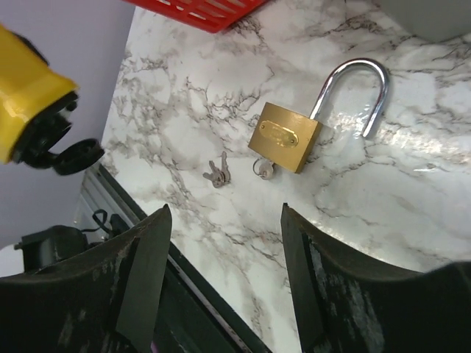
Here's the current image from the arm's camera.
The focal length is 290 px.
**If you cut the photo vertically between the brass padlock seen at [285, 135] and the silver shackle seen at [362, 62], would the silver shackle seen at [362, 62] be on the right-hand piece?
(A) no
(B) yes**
(B) yes

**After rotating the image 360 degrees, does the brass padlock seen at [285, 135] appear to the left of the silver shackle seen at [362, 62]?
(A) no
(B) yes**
(B) yes

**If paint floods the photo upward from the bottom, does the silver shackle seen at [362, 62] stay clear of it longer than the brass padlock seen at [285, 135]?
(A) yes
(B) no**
(A) yes

